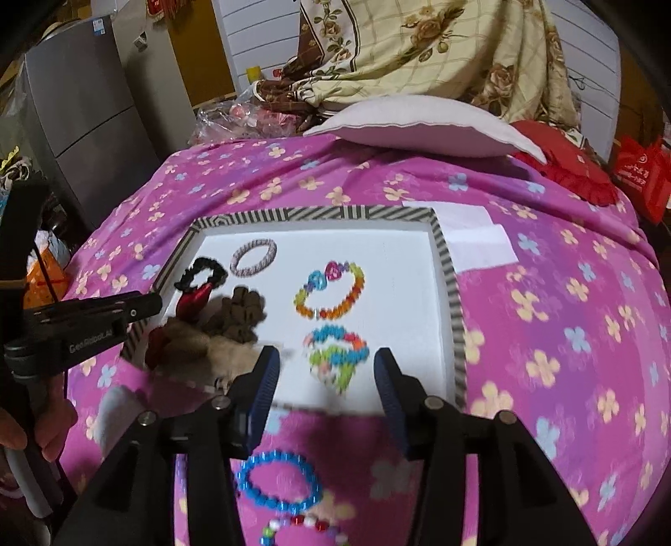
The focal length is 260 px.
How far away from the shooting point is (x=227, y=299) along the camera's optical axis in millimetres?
250

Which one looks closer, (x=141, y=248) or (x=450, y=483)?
(x=450, y=483)

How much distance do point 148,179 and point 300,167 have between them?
123.6 centimetres

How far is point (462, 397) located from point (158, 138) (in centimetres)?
199.6

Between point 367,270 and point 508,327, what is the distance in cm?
16.4

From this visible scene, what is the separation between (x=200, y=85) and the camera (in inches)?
36.23

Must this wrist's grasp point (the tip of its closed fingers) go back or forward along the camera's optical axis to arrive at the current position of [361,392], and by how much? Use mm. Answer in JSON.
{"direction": "forward", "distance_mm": 67}

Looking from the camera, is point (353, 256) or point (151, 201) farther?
point (151, 201)

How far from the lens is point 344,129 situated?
0.373 meters

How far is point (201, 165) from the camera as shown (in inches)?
23.65

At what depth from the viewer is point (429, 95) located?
0.516m

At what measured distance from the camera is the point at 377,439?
0.563ft

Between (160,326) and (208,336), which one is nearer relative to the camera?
(208,336)

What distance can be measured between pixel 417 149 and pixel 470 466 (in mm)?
478

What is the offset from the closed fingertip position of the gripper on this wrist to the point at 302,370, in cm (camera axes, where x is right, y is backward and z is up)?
(-1.9, -8.7, -3.6)

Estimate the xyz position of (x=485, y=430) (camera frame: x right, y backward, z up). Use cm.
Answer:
(5.3, -6.2, -4.7)

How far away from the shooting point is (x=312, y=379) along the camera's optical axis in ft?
0.688

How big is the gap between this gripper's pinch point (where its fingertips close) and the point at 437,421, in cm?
7.2

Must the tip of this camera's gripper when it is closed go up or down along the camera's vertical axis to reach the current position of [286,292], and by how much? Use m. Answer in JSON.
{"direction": "up", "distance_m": 0.031}

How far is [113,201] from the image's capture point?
95.6cm

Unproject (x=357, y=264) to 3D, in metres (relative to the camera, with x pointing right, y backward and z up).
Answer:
(0.037, -0.282, 0.025)

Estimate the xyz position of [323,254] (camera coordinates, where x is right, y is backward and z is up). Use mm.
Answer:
(-1, -299, 38)

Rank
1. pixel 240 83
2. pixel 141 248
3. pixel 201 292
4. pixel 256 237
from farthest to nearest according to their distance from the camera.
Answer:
pixel 240 83, pixel 141 248, pixel 256 237, pixel 201 292

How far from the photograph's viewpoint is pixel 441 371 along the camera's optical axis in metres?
0.195

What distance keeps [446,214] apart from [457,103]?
248 mm

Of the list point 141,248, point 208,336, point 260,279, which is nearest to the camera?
point 208,336

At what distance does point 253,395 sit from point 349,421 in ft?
0.425
